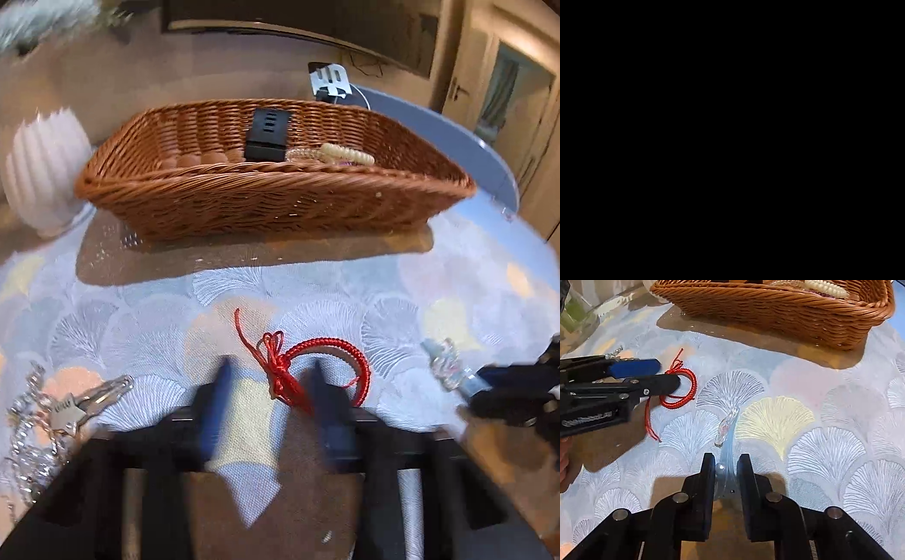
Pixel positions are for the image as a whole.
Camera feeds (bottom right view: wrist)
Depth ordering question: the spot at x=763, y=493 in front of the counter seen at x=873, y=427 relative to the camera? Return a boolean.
True
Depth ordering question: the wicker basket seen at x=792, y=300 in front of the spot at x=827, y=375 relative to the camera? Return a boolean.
True
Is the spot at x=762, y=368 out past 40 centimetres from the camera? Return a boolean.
False
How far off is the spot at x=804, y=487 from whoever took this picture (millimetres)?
Approx. 116 millimetres.
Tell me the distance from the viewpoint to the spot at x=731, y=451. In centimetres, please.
Approx. 14.0 centimetres.
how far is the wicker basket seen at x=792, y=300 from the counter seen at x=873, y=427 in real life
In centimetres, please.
Approx. 11.3 centimetres.
